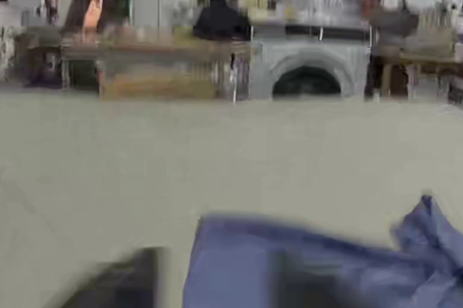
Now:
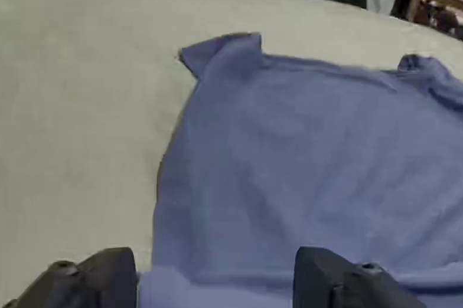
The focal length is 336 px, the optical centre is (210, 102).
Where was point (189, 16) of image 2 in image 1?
[159, 169]
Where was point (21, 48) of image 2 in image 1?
[10, 234]
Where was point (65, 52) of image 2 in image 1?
[48, 236]
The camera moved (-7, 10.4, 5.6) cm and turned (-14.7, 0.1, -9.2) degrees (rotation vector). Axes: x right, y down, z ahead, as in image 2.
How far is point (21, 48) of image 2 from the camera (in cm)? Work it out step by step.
In image 1: (10, 234)
Lens distortion: too large to triangulate
Depth by eye ≈ 38.4 cm
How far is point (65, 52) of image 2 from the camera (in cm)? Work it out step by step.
In image 1: (48, 236)
Lens distortion: too large to triangulate
Depth by eye ≈ 39.5 cm
